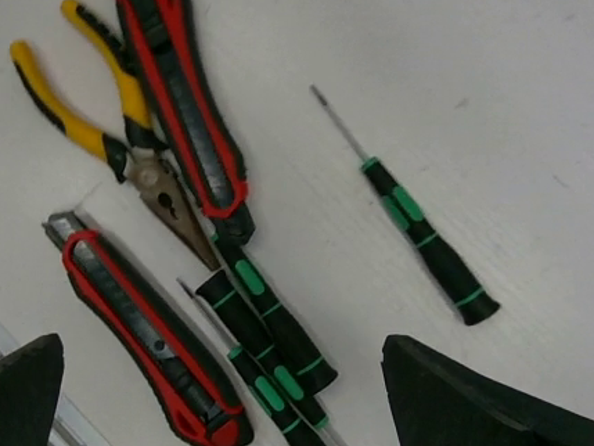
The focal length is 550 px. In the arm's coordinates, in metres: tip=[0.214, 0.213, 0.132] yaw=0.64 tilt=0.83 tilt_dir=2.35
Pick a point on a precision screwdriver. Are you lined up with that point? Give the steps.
Precision screwdriver: pixel (446, 266)
Going straight down, the gripper lands at: (260, 303)
Gap right in the picture ~ 0.092 m
Gap up in the picture ~ 0.019 m
Picture right, in the arm's axes = (cos(yaw), sin(yaw)) = (cos(0.64), sin(0.64)) = (0.802, 0.597)
Picture up, in the arm's axes = (-sin(yaw), cos(yaw)) = (-0.597, 0.802)
Move = gap right * picture right + gap up * picture up = 0.092 * (0.802, 0.597) + 0.019 * (-0.597, 0.802) = (0.062, 0.070) m
Goal = tip + move = (0.214, 0.213) + (0.062, 0.070) = (0.276, 0.283) m
Length of the move = sqrt(0.062**2 + 0.070**2) = 0.094 m
Lined up (within 0.02 m)? 0.094 >= 0.02, so no
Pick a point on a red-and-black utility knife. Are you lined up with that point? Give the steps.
Red-and-black utility knife: pixel (154, 6)
Going straight down, the gripper lands at: (260, 303)
Gap right in the picture ~ -0.052 m
Gap up in the picture ~ 0.151 m
Picture right, in the arm's axes = (cos(yaw), sin(yaw)) = (cos(0.64), sin(0.64)) = (0.802, 0.597)
Picture up, in the arm's axes = (-sin(yaw), cos(yaw)) = (-0.597, 0.802)
Move = gap right * picture right + gap up * picture up = -0.052 * (0.802, 0.597) + 0.151 * (-0.597, 0.802) = (-0.132, 0.090) m
Goal = tip + move = (0.214, 0.213) + (-0.132, 0.090) = (0.082, 0.303) m
Length of the move = sqrt((-0.132)**2 + 0.090**2) = 0.160 m
Lined up (within 0.02 m)? 0.160 >= 0.02, so no
